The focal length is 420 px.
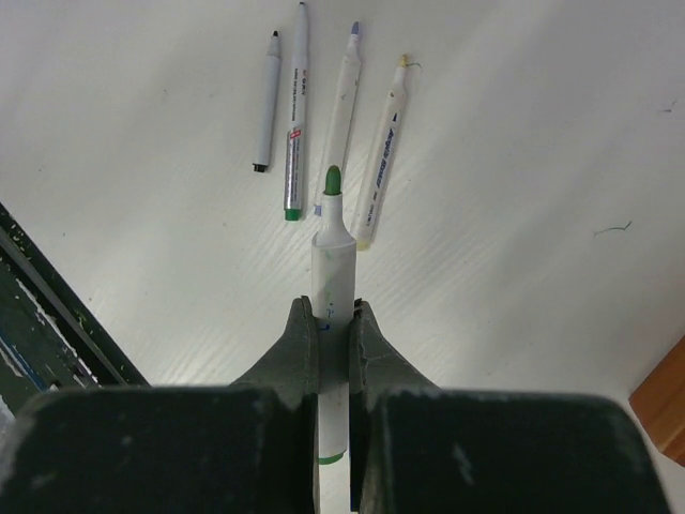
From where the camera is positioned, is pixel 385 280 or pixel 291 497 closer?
pixel 291 497

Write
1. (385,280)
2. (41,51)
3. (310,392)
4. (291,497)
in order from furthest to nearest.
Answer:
(41,51), (385,280), (310,392), (291,497)

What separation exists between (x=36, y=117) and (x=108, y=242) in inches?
4.97

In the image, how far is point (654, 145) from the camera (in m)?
0.197

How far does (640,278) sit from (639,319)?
0.021 m

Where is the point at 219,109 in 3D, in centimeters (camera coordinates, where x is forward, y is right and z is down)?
(28.1, -8.3, -10.0)

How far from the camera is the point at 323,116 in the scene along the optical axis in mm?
255

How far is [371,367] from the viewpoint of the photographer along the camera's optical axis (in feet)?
0.284

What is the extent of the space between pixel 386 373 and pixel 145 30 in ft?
1.046

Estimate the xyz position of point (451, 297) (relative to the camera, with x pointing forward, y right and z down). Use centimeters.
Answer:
(24.0, 6.2, 2.2)

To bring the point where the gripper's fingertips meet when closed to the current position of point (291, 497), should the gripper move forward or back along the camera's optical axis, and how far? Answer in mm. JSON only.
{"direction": "back", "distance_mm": 102}

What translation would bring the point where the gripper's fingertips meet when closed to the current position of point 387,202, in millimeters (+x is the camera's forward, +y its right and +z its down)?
(97, 29, -49)

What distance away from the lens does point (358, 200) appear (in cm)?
25.3

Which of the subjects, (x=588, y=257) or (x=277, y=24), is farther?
(x=277, y=24)

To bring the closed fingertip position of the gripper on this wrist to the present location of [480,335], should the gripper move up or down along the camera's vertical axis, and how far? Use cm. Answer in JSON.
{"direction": "down", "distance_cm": 2.7}

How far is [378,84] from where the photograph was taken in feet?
0.788

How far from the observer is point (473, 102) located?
22.3 centimetres

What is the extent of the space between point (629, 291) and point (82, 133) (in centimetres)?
39.0

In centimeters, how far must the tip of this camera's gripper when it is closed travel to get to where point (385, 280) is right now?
10.7

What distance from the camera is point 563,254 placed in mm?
216

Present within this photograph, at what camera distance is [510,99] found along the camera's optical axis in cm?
21.6

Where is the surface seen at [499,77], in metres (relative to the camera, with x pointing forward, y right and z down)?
(0.217, 0.082, -0.094)

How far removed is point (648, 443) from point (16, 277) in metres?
0.491

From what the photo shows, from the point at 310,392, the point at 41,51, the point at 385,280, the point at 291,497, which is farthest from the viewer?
the point at 41,51

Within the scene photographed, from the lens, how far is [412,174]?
0.785 feet

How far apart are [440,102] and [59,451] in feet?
0.768

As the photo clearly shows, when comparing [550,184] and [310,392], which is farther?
[550,184]
